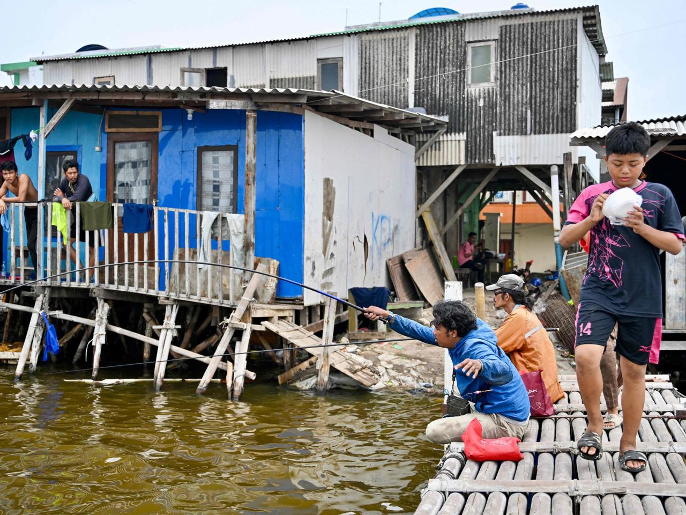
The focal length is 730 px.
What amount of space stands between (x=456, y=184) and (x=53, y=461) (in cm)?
1479

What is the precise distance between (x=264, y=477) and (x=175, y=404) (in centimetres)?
335

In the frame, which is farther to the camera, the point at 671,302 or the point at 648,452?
the point at 671,302

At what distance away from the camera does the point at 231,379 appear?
417 inches

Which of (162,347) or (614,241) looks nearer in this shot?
(614,241)

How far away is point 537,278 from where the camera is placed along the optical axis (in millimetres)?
17171

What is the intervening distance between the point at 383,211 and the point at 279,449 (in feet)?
26.5

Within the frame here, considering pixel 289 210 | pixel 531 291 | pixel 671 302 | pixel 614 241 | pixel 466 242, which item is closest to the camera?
pixel 614 241

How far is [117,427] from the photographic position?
8.68 m

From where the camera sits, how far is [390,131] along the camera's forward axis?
16055 millimetres

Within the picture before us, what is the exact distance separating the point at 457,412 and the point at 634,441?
4.46 feet

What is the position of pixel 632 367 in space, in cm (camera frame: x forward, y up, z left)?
(441, -65, -172)

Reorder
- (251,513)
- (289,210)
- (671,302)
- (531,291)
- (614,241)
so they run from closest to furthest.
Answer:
(614,241) < (251,513) < (671,302) < (289,210) < (531,291)

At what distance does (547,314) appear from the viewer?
12.8 meters

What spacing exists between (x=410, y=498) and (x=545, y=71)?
1209 cm

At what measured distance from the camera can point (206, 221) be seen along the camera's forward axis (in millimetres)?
10783

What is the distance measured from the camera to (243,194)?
11.8 meters

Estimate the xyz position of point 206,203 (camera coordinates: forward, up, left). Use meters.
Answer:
(12.11, 0.89, 2.27)

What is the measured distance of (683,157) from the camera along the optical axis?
1356 centimetres

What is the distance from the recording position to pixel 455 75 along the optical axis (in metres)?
16.9

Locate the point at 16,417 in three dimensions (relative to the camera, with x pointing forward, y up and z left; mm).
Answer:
(9031, -1984, 4044)

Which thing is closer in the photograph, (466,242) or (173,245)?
(173,245)

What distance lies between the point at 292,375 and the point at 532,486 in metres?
7.38
